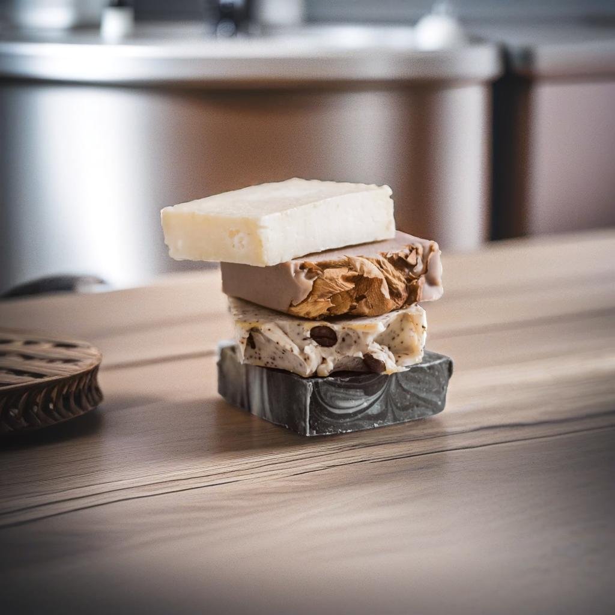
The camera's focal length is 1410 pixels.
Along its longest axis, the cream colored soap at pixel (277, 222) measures 8.8 cm.
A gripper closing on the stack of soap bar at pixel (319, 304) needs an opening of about 11.2 cm.
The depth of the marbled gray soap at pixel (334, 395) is 53.2 cm.
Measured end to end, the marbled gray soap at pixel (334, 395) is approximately 8.8 cm.
